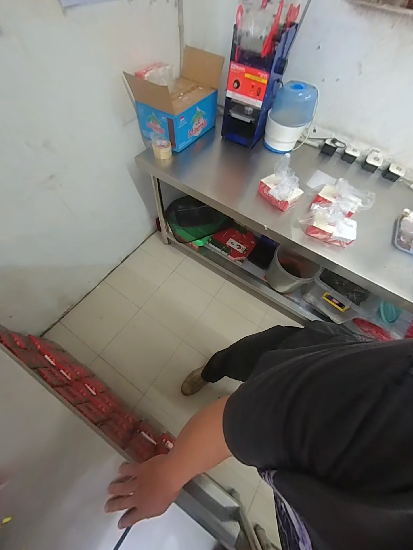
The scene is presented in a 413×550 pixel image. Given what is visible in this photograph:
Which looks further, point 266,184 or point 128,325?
point 128,325

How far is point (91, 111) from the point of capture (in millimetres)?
929

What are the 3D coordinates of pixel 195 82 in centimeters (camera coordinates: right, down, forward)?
(-6.5, -110.1, 115.6)

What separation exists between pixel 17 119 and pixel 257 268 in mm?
1406

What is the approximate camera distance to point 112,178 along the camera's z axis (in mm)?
1208

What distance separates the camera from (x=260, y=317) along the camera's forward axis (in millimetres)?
1543

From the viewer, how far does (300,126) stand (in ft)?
3.58

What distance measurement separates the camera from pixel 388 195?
3.835 ft

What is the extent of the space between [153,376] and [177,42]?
75.00 inches

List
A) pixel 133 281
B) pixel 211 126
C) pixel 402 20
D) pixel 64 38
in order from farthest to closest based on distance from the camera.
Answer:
pixel 133 281 > pixel 211 126 > pixel 402 20 > pixel 64 38

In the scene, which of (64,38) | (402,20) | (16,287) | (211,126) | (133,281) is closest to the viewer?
(64,38)

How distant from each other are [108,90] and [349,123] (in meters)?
1.25

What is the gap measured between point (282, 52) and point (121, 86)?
0.76 meters

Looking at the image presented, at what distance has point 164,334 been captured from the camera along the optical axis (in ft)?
4.81

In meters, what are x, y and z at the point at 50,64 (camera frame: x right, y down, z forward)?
(-0.562, -0.760, 0.728)

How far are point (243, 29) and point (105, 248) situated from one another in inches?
52.04

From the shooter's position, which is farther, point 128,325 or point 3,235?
point 128,325

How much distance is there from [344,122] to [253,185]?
0.56 metres

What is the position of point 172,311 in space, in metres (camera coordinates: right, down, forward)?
(-0.261, 0.274, 1.531)

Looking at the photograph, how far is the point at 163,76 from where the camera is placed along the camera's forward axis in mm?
920

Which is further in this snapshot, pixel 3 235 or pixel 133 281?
pixel 133 281

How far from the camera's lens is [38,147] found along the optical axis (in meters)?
0.83

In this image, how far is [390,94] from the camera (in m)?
0.96
